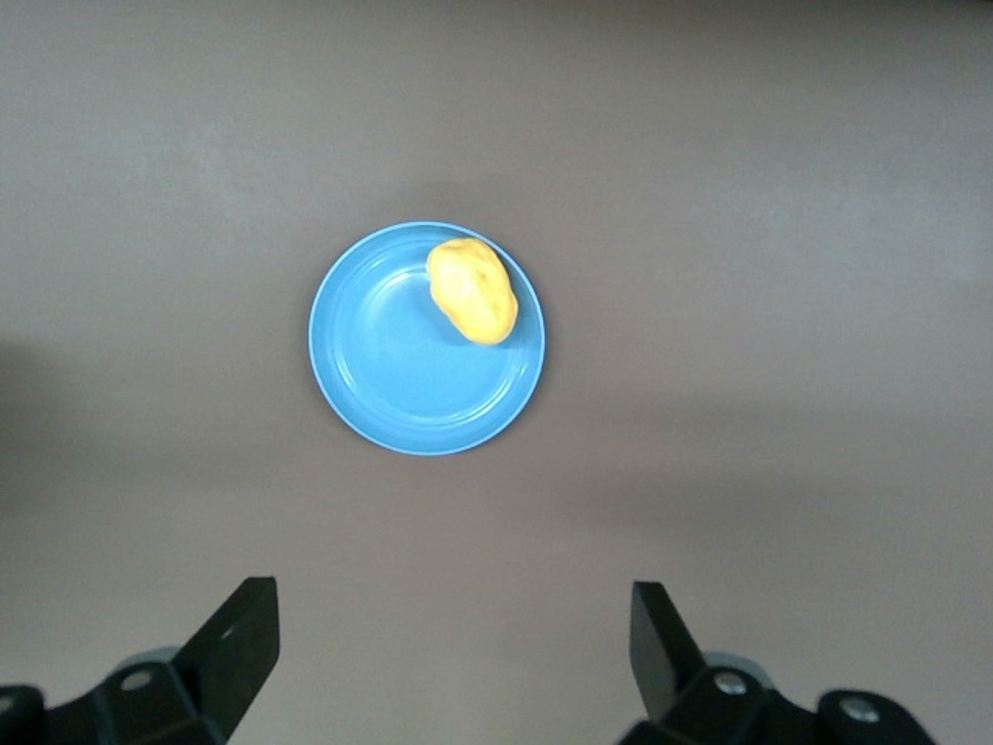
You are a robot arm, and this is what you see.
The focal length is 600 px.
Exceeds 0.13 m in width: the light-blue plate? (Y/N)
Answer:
Y
